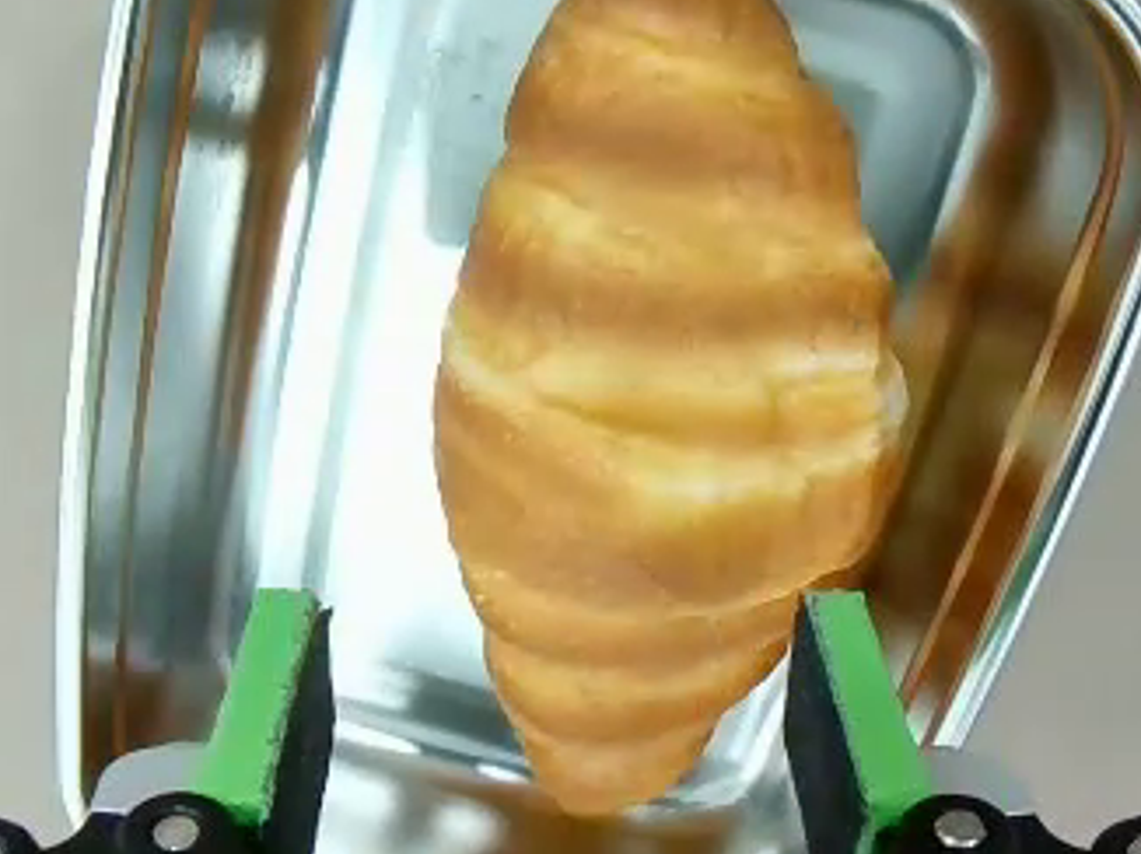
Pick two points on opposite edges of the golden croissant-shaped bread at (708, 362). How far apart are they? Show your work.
Actual size ≈ 6.2 cm
Endpoints: (442, 362), (894, 362)
Size in the image = 894 − 442 = 452 px
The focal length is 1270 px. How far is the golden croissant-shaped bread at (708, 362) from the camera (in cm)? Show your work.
Distance = focal length × actual size ÷ size in the image = 1270 × 6.2 ÷ 452 = 17.4 cm
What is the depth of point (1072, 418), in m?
0.145
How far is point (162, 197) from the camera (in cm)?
16.2
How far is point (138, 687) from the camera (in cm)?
19.3
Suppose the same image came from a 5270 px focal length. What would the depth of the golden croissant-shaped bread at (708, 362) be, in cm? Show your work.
Distance = focal length × actual size ÷ size in the image = 5270 × 6.2 ÷ 452 = 72.3 cm
